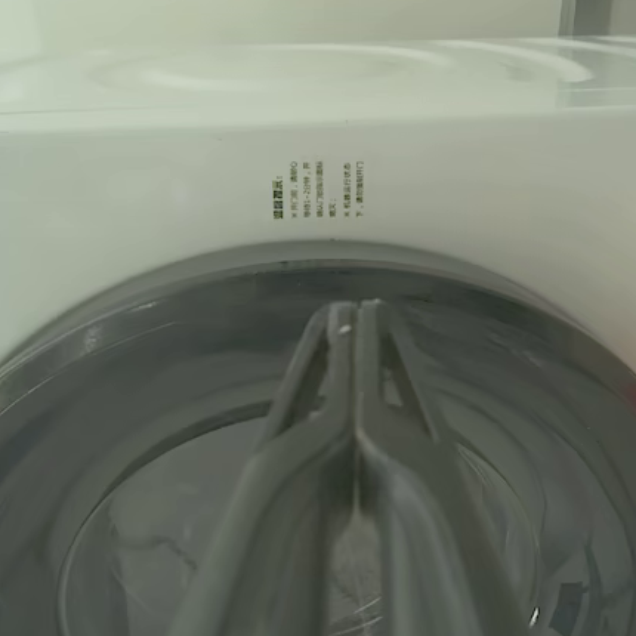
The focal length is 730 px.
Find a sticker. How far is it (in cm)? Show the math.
Pixel: (318, 188)
Edge pixels: (269, 189), (366, 189)
Span in the image = 366 - 269 = 97 px
Physical span ≈ 4.9 cm
Distance = focal length · physical span / span in the image = 730 · 4.9 / 97 = 36.9 cm
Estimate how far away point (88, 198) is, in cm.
35.9
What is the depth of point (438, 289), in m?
0.381
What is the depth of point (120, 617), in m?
0.476
